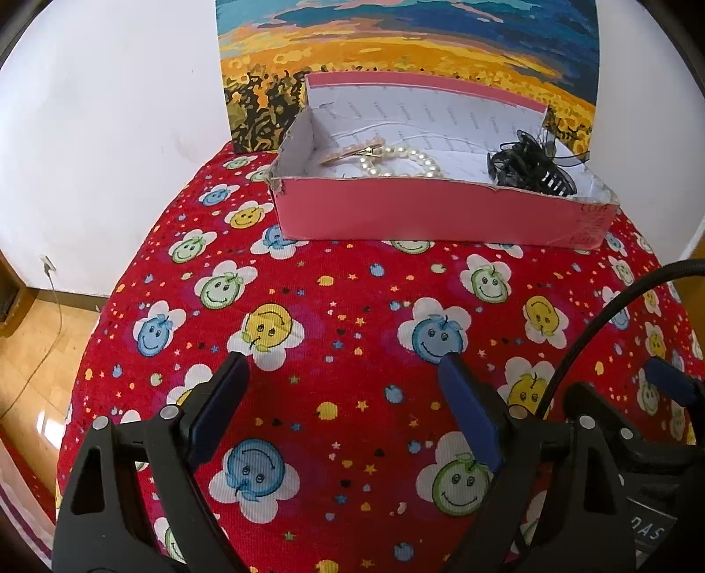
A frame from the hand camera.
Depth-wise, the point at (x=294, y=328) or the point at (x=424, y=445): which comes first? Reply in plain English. The nearer one is the point at (x=424, y=445).
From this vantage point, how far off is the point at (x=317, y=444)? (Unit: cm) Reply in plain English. The camera is 10.2 cm from the point at (x=317, y=444).
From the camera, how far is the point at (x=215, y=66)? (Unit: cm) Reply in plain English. The point at (x=215, y=66) sits about 25.5 cm away.
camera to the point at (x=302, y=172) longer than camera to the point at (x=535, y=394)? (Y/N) Y
